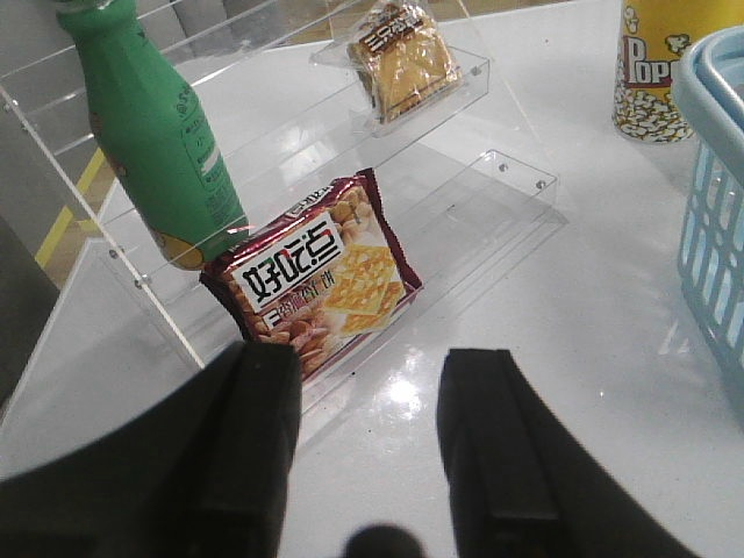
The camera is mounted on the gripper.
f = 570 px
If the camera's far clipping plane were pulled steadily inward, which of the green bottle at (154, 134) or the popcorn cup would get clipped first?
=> The popcorn cup
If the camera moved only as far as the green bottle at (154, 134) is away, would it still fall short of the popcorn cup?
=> Yes
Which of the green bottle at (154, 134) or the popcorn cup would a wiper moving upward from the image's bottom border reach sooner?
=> The green bottle
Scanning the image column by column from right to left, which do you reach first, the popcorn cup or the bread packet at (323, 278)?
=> The popcorn cup
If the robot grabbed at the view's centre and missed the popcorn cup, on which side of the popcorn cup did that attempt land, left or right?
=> Left
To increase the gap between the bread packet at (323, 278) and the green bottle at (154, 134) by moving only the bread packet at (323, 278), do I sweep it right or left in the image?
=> Right
